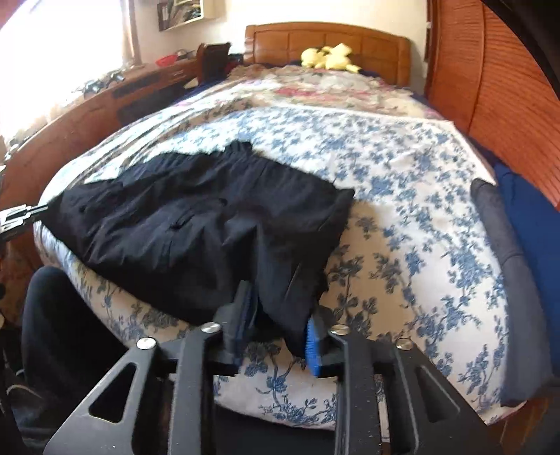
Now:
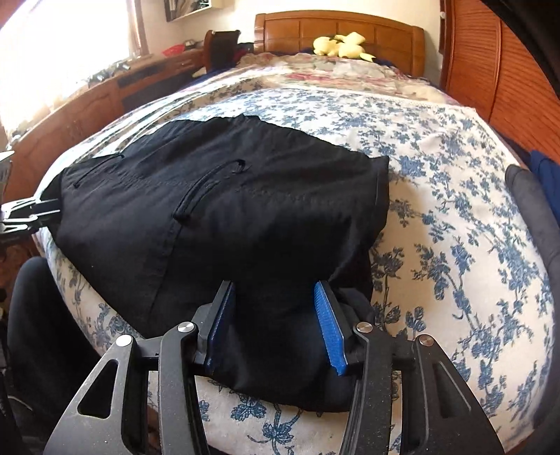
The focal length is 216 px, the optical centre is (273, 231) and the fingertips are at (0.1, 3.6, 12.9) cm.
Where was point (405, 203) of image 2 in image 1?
[370, 219]
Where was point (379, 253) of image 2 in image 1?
[344, 259]
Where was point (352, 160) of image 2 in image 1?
[322, 193]
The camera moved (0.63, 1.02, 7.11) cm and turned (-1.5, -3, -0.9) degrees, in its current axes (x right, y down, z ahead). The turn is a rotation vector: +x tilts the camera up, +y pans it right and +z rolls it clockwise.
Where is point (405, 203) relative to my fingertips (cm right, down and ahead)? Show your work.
Same point in image 1: (370, 219)
Lens distortion: too large to triangulate
Depth ≈ 21.1 cm
Right of the camera ≈ 15.0 cm
Down from the camera ≈ -3.2 cm
Offset = (right, down, depth) − fingertips = (15.0, -3.2, 21.1) − (0.1, 3.6, 12.9) = (14.9, -6.8, 8.2) cm
Between the fingers? no
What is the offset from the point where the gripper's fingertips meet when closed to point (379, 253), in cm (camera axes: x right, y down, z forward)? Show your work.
Same point in image 1: (344, 259)
Lens distortion: too large to triangulate
Depth ≈ 15.9 cm
Right of the camera ≈ 8.6 cm
Down from the camera ≈ 1.7 cm
Offset = (right, down, depth) − fingertips = (8.6, 1.7, 15.9) − (0.1, 3.6, 12.9) = (8.5, -1.9, 3.0) cm
Between the fingers? no
